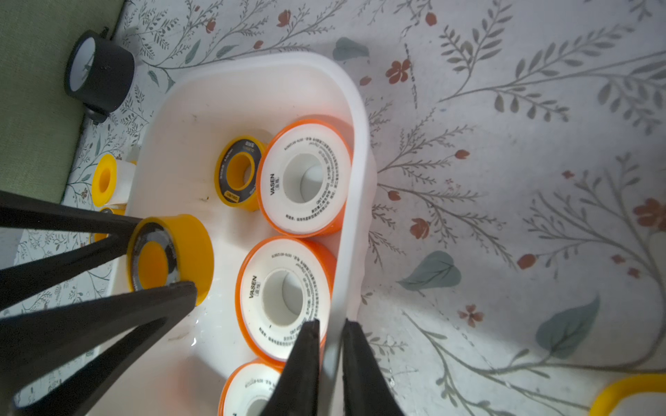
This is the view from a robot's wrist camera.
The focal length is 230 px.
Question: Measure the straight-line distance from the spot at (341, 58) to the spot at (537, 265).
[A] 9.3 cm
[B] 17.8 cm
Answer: B

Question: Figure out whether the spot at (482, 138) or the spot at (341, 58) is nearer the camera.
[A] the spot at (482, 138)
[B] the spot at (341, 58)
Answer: A

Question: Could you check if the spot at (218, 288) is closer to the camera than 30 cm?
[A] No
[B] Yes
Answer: B

